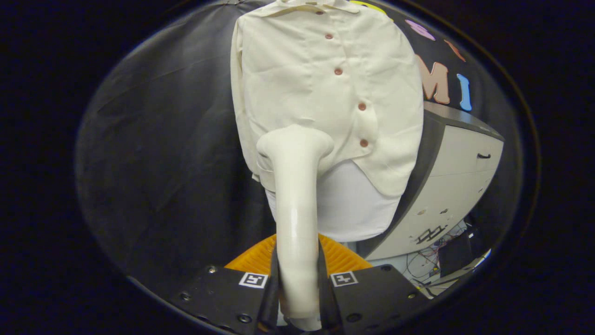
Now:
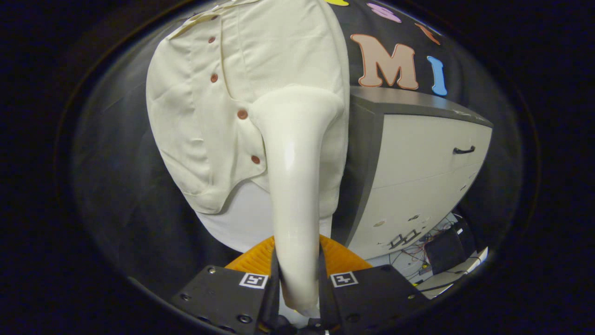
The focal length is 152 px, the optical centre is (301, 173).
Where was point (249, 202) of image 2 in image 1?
[341, 180]
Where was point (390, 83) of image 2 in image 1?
[428, 97]
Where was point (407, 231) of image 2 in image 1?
[435, 226]
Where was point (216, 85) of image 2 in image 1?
[342, 76]
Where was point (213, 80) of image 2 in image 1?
[338, 71]
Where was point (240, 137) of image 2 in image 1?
[356, 122]
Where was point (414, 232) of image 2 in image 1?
[440, 228]
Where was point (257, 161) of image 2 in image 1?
[366, 143]
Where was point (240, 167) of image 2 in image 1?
[347, 147]
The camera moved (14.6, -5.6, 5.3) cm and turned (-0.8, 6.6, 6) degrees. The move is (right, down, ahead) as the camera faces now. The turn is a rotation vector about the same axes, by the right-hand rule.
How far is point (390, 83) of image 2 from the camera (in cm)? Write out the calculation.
In image 1: (428, 97)
Lens distortion: too large to triangulate
Estimated depth ~ 45.7 cm
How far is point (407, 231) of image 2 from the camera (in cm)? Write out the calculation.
In image 1: (435, 226)
Lens distortion: too large to triangulate
Estimated depth ~ 44.1 cm
